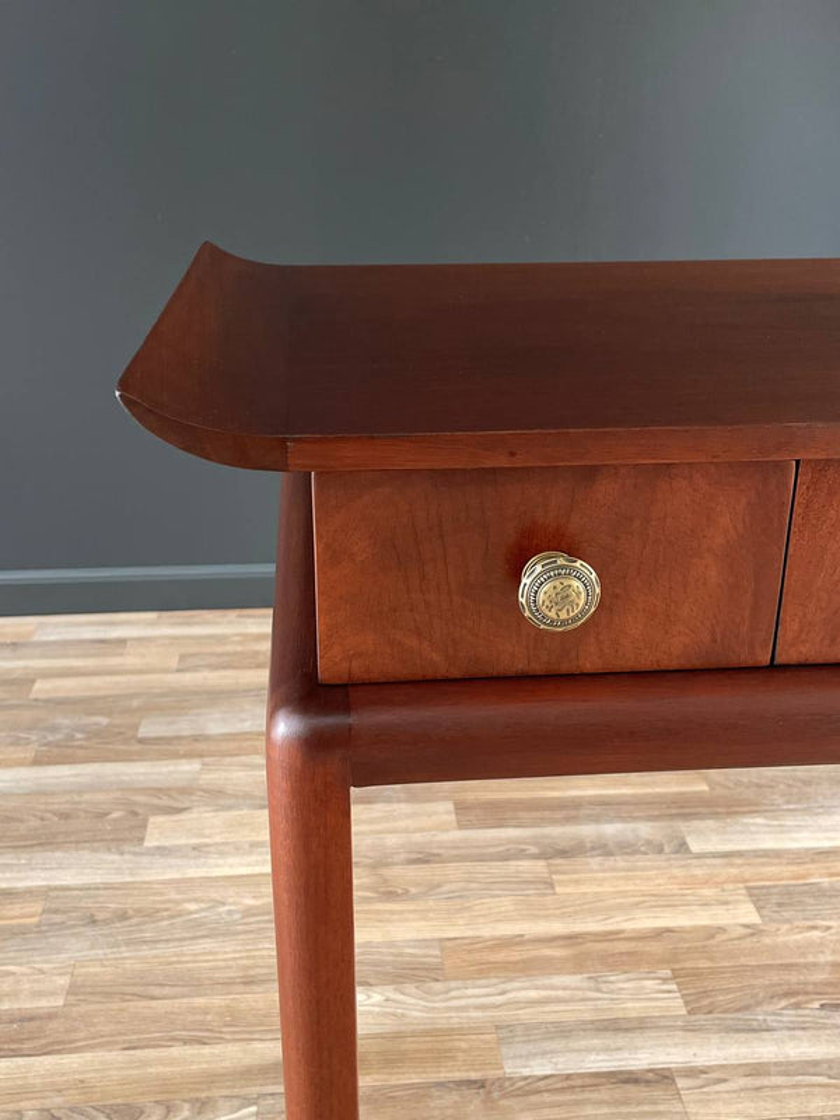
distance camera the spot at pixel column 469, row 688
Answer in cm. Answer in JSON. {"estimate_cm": 89.9}
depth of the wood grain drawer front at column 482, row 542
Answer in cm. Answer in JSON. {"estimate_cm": 87.7}
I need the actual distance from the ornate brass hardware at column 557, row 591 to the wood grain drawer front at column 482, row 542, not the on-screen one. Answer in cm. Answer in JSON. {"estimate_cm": 4.6}
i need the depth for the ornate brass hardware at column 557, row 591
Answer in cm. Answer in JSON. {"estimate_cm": 87.3}
